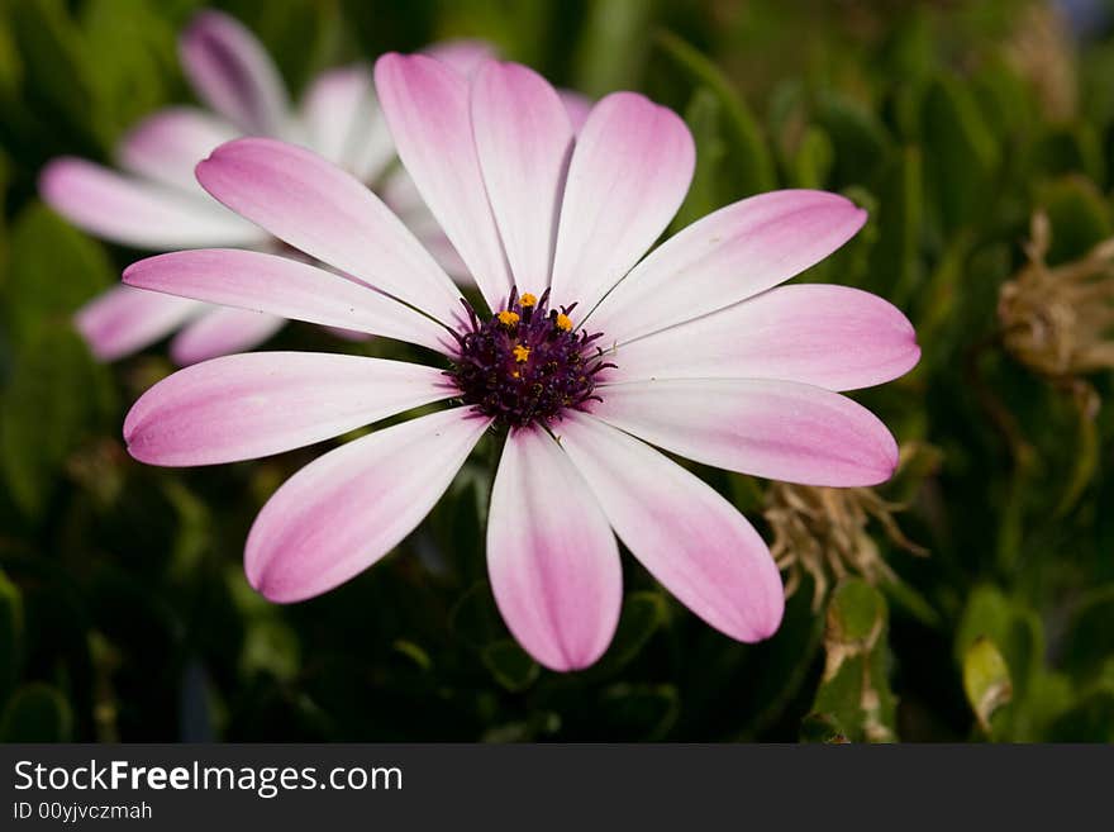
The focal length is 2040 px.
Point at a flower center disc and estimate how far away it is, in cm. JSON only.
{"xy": [527, 362], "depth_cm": 16.9}
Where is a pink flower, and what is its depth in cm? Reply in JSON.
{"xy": [536, 359], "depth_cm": 17.1}
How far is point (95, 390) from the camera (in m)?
0.210
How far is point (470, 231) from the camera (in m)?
0.172
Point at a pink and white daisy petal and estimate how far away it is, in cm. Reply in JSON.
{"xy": [269, 405], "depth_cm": 15.5}
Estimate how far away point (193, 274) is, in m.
0.157
